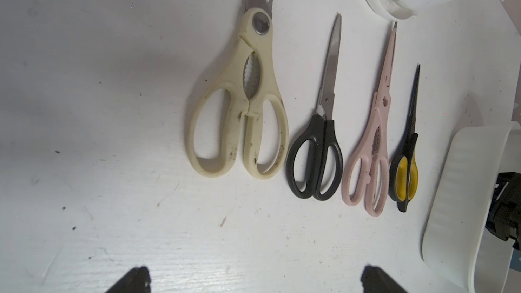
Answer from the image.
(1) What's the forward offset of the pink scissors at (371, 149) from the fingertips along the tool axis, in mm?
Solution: I'd say 179 millimetres.
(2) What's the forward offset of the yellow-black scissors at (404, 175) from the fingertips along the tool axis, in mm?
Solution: I'd say 186 millimetres.
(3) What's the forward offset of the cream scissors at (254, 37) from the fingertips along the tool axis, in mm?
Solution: I'd say 127 millimetres.
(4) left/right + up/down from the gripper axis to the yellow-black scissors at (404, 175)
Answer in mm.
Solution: Shift 187 millimetres to the right and 81 millimetres down.
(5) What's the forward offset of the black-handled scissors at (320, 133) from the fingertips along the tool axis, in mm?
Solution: I'd say 137 millimetres.
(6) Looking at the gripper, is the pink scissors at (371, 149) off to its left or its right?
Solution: It's right for the pink scissors at (371, 149).
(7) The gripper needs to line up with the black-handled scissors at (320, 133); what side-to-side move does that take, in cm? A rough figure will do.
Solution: Looks like 6 centimetres to the right.
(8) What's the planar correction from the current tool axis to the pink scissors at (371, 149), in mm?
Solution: In the gripper frame, pointing the fingers straight at the pink scissors at (371, 149) calls for a shift of 133 millimetres to the right and 42 millimetres down.
